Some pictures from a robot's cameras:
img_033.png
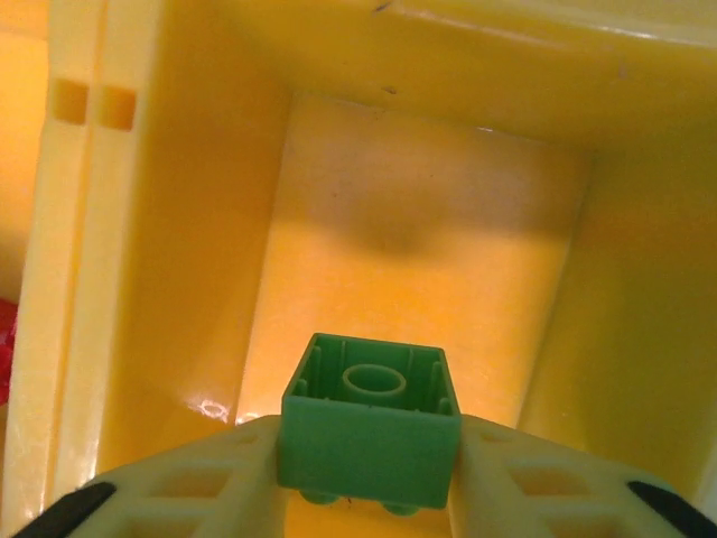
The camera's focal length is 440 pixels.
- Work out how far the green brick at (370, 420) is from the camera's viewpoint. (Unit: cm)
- about 7.8 cm
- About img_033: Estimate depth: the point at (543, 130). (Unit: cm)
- about 12.7 cm
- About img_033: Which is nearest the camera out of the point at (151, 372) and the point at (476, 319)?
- the point at (151, 372)
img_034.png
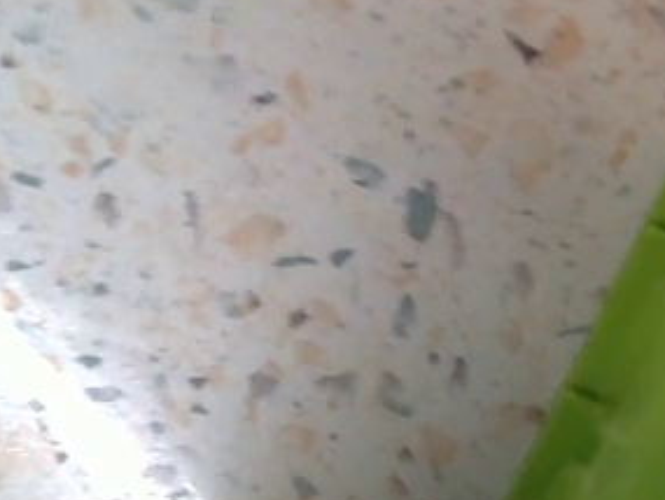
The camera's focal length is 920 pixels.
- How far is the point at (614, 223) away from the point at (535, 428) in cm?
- about 2.0 cm
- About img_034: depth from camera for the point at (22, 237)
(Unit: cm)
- about 8.8 cm
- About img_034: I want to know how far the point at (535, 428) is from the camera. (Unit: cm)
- about 8.2 cm
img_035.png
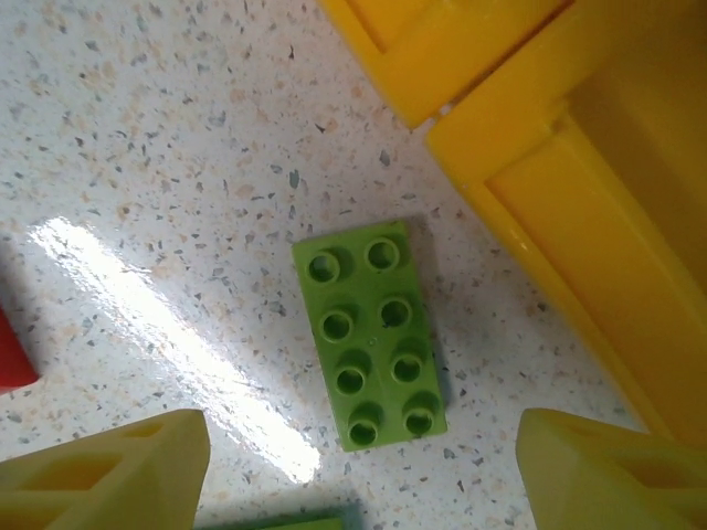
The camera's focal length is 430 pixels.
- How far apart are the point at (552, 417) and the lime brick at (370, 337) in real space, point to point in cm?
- about 5.2 cm
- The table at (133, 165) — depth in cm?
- about 12.5 cm
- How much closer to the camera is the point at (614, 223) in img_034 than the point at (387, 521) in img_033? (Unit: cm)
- 8.3 cm
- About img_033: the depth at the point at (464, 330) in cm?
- about 15.0 cm
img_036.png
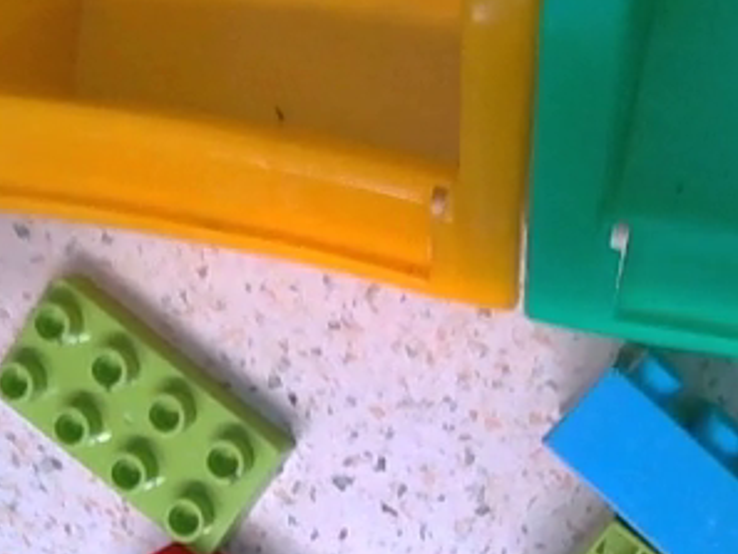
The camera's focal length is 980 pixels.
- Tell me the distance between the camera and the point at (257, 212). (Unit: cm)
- about 18.4 cm
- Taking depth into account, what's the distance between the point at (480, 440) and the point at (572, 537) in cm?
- about 2.8 cm
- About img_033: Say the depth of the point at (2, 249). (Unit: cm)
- about 16.3 cm
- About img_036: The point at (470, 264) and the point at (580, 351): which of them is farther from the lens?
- the point at (580, 351)
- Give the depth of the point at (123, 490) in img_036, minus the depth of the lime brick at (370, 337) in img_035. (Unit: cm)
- 9.3 cm
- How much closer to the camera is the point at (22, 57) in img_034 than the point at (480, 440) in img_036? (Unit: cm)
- 12.0 cm
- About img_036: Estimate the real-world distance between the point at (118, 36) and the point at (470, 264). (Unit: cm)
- about 10.5 cm
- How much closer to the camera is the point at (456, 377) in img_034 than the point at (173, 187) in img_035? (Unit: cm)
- 4.3 cm
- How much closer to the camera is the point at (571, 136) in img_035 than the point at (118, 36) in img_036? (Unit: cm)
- 15.2 cm
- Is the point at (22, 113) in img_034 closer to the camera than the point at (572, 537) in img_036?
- yes
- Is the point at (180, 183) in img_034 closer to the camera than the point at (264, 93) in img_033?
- yes
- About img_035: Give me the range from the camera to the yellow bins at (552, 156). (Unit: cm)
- about 7.8 cm
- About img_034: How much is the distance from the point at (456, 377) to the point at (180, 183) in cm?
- about 3.0 cm
